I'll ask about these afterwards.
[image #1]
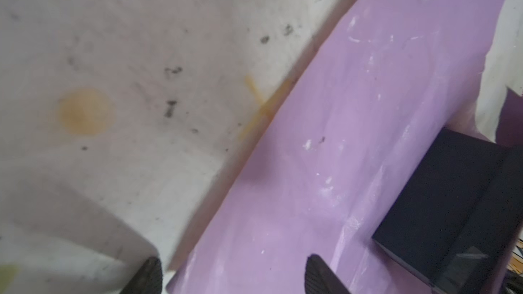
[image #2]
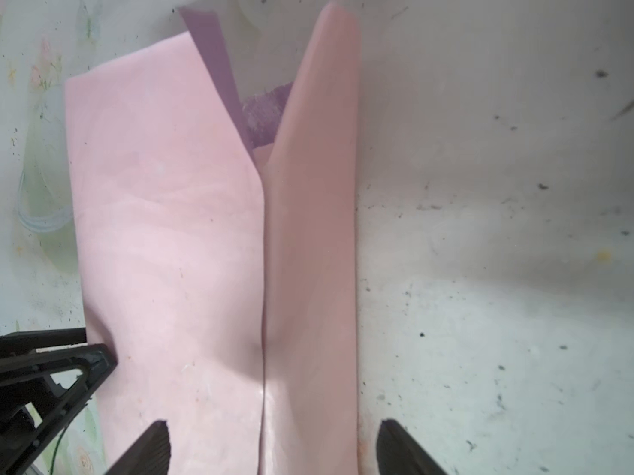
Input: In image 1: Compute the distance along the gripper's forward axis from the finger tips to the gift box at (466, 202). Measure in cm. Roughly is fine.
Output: 9 cm
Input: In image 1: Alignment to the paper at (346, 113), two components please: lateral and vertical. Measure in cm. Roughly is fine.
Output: 6 cm right / 4 cm up
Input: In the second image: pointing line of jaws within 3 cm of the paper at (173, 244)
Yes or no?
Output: no
